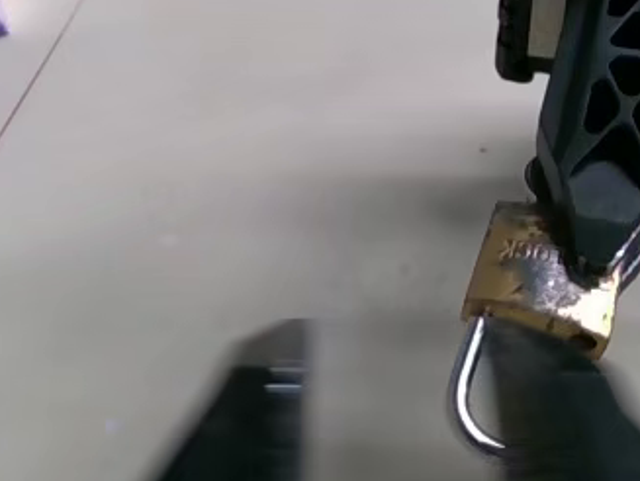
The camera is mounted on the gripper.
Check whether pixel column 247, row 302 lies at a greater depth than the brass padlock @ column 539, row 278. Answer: Yes
